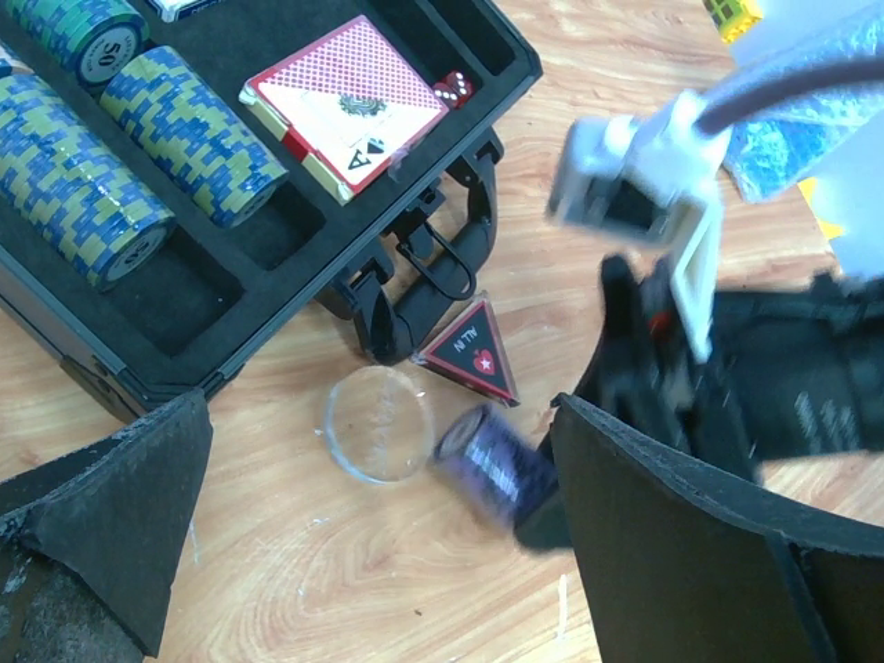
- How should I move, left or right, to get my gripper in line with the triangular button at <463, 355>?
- That's right.
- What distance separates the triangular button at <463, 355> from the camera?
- Around 12.9 inches.
